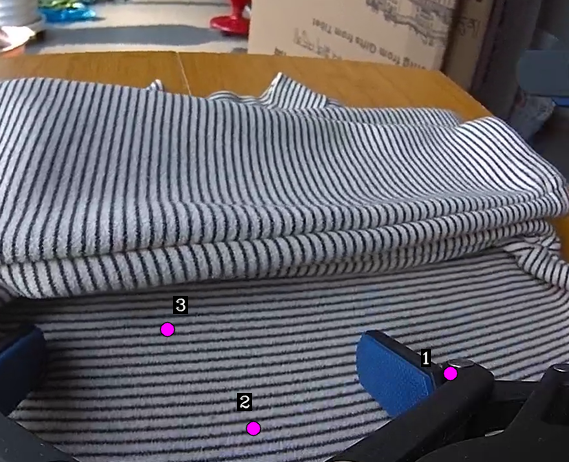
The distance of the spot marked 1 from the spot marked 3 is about 9.4 cm.
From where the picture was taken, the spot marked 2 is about 13.5 cm away.
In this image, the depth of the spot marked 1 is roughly 10.0 cm.
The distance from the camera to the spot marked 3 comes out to 15.6 cm.
